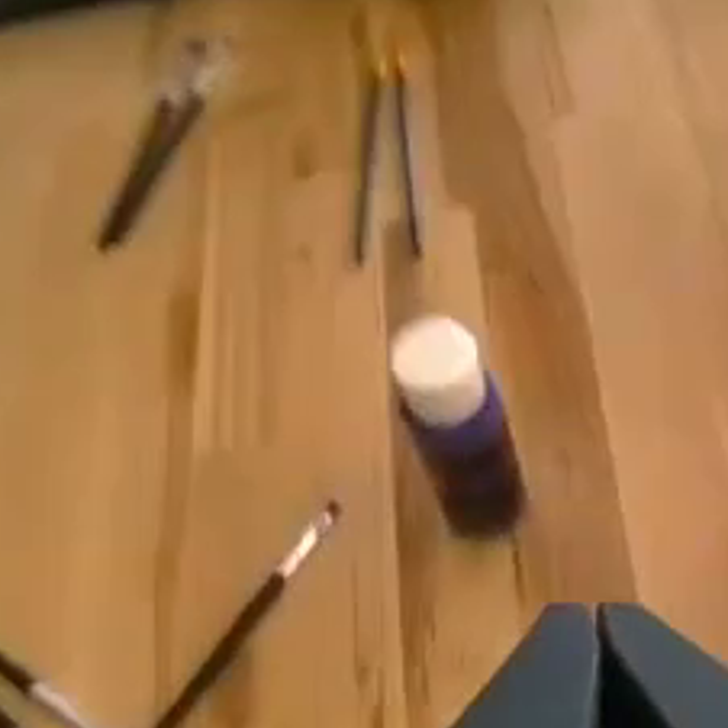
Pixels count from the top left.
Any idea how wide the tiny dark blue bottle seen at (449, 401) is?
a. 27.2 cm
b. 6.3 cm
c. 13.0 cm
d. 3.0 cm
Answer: d
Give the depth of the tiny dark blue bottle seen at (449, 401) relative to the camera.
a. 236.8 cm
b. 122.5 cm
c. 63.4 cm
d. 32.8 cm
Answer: d
